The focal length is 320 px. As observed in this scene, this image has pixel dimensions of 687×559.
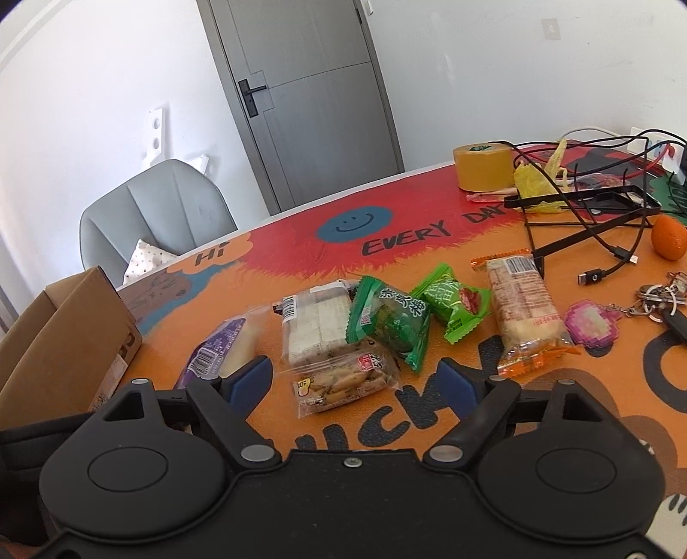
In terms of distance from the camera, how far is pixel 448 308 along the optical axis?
7.51 inches

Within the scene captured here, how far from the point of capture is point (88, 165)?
1375 mm

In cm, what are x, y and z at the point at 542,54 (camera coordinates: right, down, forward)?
(43.9, -53.2, 50.4)

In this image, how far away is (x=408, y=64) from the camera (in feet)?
3.89

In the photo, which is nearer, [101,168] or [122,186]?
[122,186]

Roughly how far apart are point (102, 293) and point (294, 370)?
0.21m

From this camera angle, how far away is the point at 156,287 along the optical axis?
0.41 metres

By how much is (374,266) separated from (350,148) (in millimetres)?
1662

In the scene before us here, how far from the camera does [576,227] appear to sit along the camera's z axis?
25.6cm

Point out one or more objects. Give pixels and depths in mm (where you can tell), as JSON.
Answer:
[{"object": "pink keychain", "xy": [593, 327], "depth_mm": 165}, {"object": "purple packet", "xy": [218, 348], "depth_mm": 182}, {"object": "orange fruit", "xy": [669, 242]}]

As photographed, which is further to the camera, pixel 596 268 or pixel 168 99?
pixel 168 99

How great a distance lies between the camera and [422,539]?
36mm

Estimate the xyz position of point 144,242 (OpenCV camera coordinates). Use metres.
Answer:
(-0.582, -0.115, 0.753)

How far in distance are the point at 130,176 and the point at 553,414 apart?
210.4cm

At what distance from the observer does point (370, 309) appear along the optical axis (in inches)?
7.43

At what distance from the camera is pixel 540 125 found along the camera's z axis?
0.64 metres

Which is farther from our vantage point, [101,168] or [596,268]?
[101,168]

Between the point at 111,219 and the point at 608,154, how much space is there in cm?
118.5
